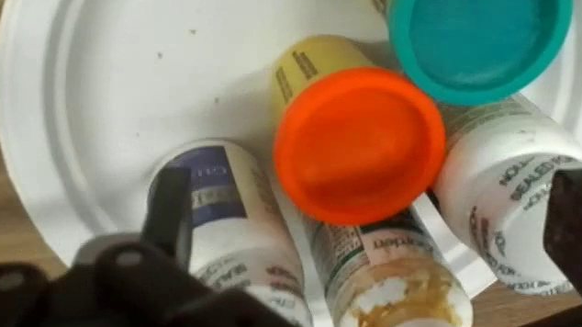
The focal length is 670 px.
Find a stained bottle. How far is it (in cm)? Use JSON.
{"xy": [399, 297], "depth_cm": 19.6}
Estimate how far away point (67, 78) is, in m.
0.224
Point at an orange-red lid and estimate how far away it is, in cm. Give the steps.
Pixel: (361, 145)
Edges: (293, 200), (422, 93)
Apparent size = √((422 − 293)² + (200 − 93)²) = 168 px
Real size ≈ 5.0 cm
Distance from the camera = focal length × real size ÷ apparent size = 670 × 5.0 ÷ 168 = 19.9 cm
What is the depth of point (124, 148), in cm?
24.2
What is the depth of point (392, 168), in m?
0.205
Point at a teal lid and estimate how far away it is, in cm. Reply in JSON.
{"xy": [480, 12], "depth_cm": 19.0}
